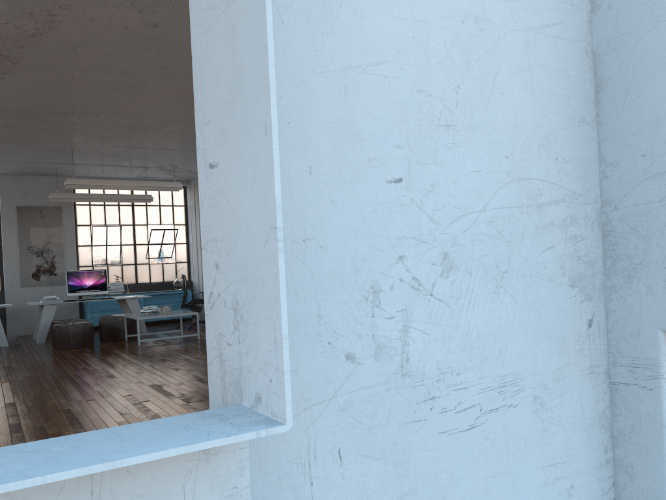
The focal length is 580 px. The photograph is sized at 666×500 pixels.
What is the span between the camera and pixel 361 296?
1384 millimetres

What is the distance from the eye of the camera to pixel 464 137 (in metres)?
1.57

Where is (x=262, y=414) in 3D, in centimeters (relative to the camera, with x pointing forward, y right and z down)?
(96, -12, 25)

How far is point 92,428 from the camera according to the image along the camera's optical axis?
4297mm

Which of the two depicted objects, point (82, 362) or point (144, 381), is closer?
point (144, 381)

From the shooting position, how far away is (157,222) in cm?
1349

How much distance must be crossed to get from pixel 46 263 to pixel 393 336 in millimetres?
12155

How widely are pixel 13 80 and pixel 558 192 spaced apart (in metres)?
6.26

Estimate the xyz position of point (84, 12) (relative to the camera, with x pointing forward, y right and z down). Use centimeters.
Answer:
(467, -201, -205)

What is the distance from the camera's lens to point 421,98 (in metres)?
1.50

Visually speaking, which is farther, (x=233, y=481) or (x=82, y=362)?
(x=82, y=362)

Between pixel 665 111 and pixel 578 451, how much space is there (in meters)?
1.06

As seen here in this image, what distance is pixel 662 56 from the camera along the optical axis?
1694 millimetres

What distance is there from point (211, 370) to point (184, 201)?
43.3 feet

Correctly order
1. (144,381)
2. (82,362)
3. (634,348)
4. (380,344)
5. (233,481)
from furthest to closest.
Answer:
(82,362)
(144,381)
(634,348)
(380,344)
(233,481)

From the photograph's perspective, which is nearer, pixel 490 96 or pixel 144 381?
pixel 490 96

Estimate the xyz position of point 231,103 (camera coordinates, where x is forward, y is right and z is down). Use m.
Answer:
(1.02, -0.18, -0.29)

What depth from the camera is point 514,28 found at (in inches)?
66.5

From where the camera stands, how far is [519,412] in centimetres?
166

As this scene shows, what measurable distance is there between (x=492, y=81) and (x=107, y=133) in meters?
8.13

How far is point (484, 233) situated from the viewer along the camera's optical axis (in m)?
1.60

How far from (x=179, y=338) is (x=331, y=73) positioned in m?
9.03

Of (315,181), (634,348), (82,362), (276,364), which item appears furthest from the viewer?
(82,362)
